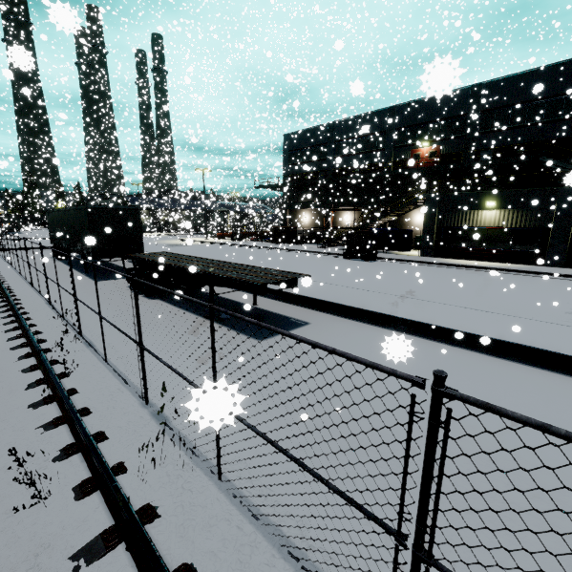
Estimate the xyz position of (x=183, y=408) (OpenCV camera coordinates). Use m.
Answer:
(-1.62, 1.94, 4.83)

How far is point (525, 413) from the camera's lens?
5.31 metres

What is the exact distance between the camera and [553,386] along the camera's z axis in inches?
244

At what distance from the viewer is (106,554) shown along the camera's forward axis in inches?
102

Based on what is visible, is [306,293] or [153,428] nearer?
[153,428]

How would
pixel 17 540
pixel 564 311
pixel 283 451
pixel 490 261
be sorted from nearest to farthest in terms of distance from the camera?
pixel 283 451, pixel 17 540, pixel 564 311, pixel 490 261

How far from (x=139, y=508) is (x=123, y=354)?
442cm

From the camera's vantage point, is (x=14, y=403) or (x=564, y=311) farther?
(x=564, y=311)

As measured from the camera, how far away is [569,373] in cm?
671

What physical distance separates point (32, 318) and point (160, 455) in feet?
25.5

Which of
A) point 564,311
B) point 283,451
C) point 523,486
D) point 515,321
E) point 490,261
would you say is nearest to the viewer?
point 283,451

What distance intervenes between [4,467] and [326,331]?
726 centimetres

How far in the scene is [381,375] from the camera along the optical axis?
656cm

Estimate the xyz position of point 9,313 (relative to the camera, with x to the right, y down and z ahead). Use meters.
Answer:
(-8.41, 0.85, 9.27)

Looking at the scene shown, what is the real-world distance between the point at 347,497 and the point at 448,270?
20.3m

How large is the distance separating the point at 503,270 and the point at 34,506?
2275 cm

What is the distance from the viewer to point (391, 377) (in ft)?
21.3

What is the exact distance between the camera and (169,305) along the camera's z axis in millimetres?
11987

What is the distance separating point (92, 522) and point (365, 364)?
10.2 feet

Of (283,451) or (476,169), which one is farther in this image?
(476,169)

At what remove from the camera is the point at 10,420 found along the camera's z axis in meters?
4.34

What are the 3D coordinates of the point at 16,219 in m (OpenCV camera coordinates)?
(-53.85, -13.34, 61.22)

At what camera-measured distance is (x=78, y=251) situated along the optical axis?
18791mm
